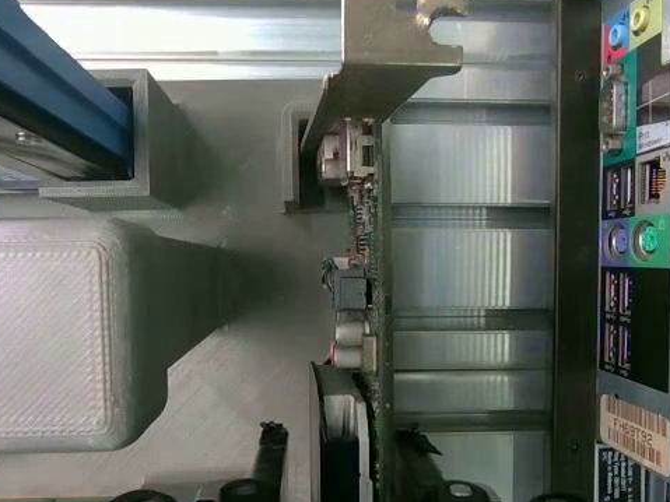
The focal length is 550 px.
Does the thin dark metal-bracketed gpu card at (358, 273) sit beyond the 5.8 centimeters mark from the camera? yes
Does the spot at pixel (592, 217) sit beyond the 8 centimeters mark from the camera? yes
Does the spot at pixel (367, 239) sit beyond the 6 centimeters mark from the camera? yes
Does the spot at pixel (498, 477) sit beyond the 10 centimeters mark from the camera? yes
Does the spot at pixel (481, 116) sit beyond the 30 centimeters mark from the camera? no
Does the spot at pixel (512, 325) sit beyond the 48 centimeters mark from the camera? no
